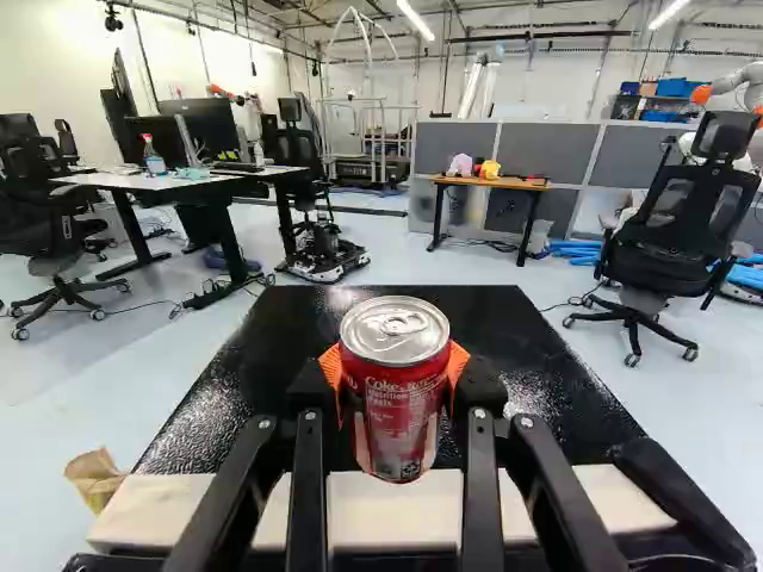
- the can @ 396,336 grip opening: 5 cm
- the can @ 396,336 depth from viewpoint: 14 cm
